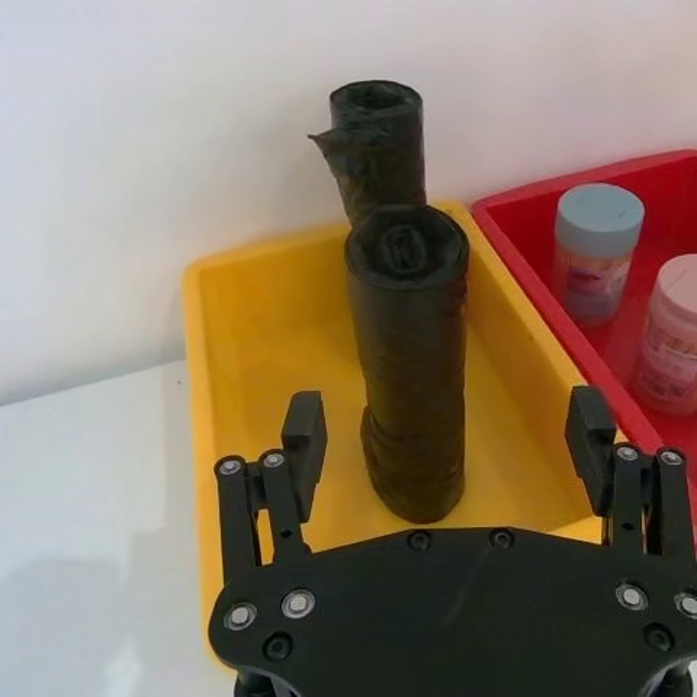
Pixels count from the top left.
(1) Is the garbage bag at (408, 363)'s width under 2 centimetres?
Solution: nope
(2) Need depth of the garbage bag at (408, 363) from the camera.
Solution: About 20.3 centimetres.
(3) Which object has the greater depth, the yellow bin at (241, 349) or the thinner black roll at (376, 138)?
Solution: The yellow bin is farther.
